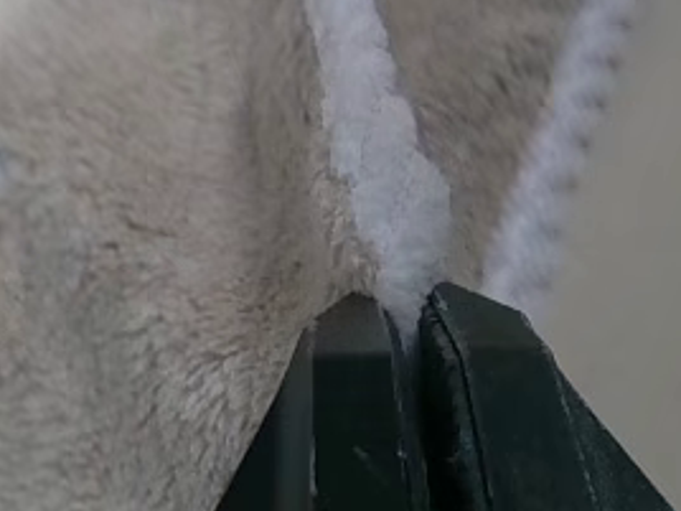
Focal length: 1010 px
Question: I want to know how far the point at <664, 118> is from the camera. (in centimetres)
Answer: 15.9

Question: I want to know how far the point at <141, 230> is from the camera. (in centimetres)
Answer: 13.8

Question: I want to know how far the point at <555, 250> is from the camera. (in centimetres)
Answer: 14.4

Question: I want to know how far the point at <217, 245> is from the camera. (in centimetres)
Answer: 13.2

